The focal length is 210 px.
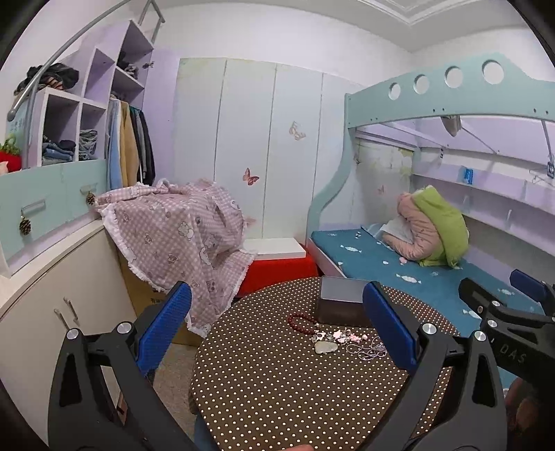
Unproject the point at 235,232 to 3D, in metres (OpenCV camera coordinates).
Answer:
(-0.270, 0.058, 1.342)

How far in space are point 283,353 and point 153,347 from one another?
328 millimetres

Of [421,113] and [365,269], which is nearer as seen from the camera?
[421,113]

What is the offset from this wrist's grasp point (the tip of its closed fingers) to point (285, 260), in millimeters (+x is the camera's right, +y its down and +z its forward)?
(57, 223, 1337)

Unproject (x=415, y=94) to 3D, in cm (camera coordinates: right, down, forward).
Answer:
(74.1, -69.3, 80.6)

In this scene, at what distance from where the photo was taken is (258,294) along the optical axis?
19.97 inches

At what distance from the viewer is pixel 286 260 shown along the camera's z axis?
1.476 meters

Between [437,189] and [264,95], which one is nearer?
[264,95]

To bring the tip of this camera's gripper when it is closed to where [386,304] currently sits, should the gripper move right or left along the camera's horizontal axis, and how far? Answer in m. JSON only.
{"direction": "right", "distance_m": 0.051}

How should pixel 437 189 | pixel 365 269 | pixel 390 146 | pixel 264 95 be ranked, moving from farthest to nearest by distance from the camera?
pixel 390 146, pixel 437 189, pixel 264 95, pixel 365 269

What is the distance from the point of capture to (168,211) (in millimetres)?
803

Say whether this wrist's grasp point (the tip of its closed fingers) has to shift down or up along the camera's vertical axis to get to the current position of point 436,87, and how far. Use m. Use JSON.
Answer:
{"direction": "up", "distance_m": 0.695}

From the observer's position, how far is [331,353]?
0.328m

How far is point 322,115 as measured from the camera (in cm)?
154.8

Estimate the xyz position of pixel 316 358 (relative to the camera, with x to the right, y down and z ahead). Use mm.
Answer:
(68, 240, 319)

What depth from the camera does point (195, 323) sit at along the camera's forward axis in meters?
0.877

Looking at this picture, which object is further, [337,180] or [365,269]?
[337,180]

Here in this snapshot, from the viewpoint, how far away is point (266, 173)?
1603 mm

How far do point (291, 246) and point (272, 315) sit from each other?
3.859ft

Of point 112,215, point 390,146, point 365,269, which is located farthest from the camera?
point 390,146

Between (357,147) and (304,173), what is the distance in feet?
1.794

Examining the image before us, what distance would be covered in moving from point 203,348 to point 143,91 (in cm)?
165.6

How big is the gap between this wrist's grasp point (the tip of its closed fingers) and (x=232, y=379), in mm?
259

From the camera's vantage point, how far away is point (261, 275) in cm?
143.3

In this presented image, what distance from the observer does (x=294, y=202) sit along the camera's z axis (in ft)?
5.647

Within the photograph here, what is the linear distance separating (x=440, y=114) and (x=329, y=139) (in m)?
1.012

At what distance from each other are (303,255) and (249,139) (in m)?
0.947
